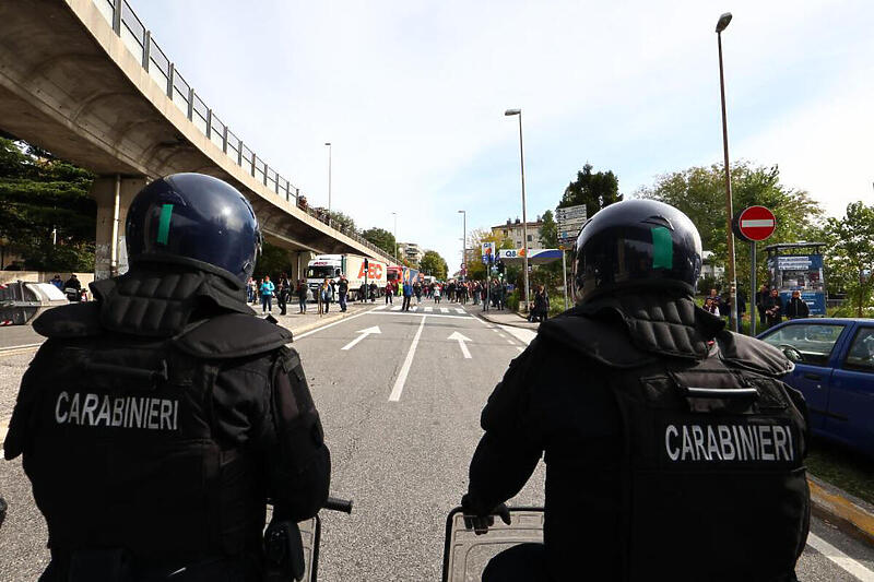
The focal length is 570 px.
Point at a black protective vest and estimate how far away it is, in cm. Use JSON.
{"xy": [143, 424], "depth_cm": 125.5}
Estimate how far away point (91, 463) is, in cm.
124.2
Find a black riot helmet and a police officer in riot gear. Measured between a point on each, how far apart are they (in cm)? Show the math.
Black riot helmet: at (195, 224), depth ≈ 147.5 cm
Police officer in riot gear: at (646, 426), depth ≈ 124.1 cm
Gap in the image plane ≈ 118.4 cm
Depth gap = 147.5 - 124.1 = 23.4 cm
Straight-line distance = sqrt(gap in the image plane^2 + depth gap^2) = sqrt(118.4^2 + 23.4^2) = 120.7 cm
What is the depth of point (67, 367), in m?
1.291
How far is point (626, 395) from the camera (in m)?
1.257
